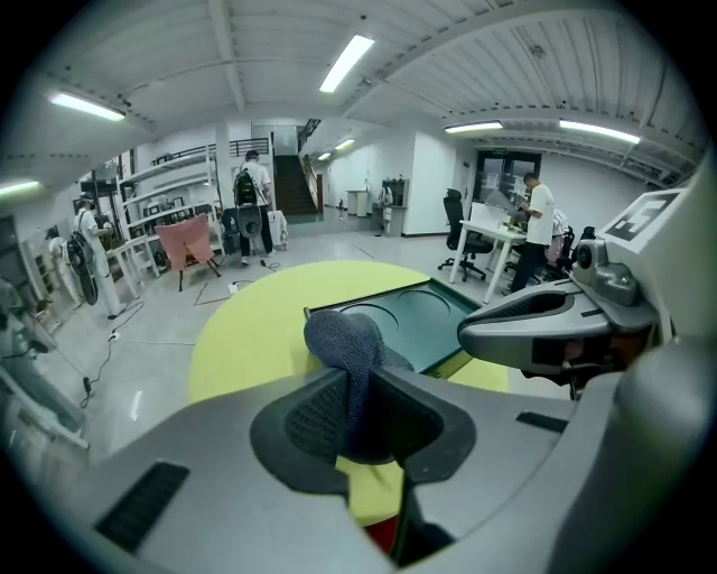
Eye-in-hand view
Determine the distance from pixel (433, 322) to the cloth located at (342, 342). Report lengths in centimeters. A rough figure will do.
16
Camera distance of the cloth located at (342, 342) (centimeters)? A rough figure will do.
9
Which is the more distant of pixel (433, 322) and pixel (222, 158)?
pixel (222, 158)
